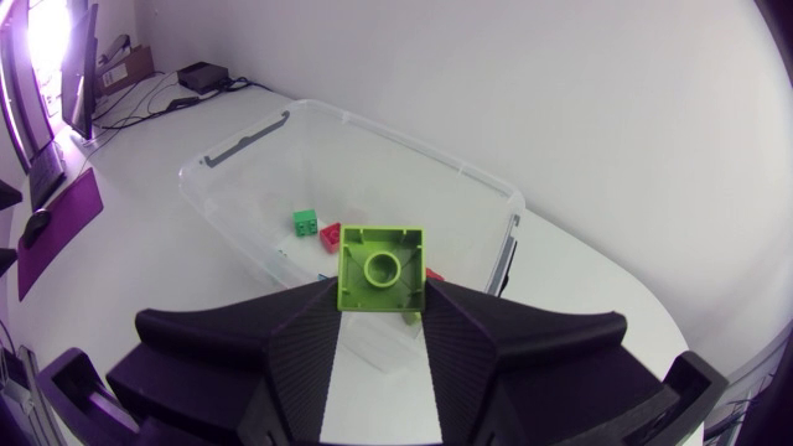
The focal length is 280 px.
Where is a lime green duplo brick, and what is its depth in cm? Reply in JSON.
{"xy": [381, 249], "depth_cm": 10.9}
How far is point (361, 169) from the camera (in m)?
0.326
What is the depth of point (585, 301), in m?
0.364
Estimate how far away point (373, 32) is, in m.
0.481
